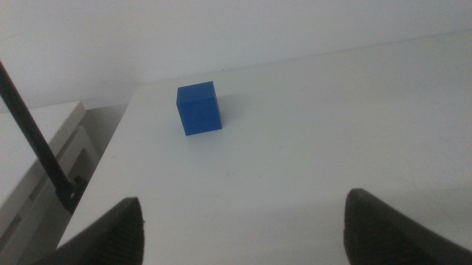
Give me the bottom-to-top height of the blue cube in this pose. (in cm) 5.3 cm
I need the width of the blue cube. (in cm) 5.0 cm
